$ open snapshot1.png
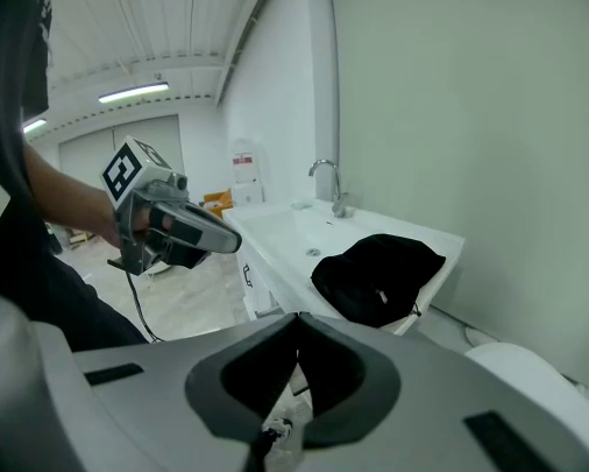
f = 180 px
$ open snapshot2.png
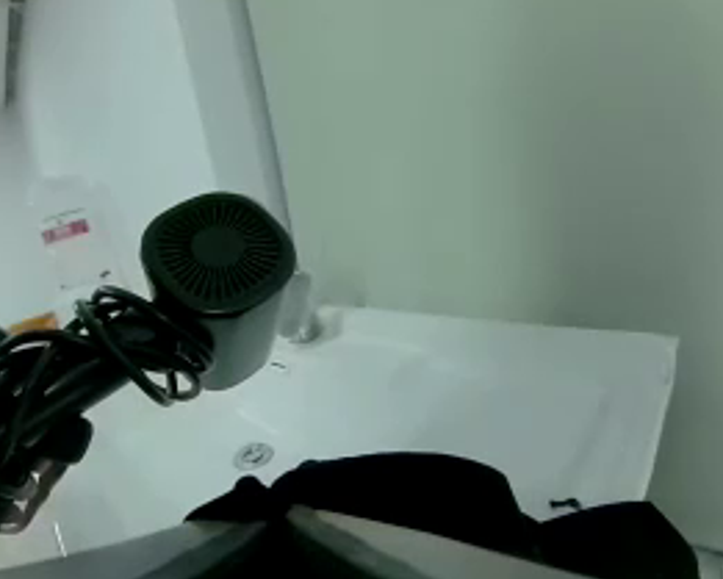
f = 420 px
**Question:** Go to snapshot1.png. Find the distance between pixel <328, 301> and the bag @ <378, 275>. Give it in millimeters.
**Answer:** 105 millimetres

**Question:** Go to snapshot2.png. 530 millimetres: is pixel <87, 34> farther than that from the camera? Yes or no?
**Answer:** yes

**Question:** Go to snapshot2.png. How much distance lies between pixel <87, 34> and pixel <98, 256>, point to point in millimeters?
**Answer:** 846 millimetres

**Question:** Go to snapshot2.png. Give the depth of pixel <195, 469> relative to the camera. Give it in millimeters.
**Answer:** 587 millimetres

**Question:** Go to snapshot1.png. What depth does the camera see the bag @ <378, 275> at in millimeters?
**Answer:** 300 millimetres

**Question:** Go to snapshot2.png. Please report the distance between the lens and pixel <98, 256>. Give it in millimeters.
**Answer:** 1468 millimetres

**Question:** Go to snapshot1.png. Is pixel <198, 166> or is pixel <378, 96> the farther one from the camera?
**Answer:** pixel <198, 166>

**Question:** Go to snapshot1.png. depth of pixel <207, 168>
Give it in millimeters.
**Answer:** 3656 millimetres

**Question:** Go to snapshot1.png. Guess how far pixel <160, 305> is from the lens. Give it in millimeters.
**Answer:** 1260 millimetres

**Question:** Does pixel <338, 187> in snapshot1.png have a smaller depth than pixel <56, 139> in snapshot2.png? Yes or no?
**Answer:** yes

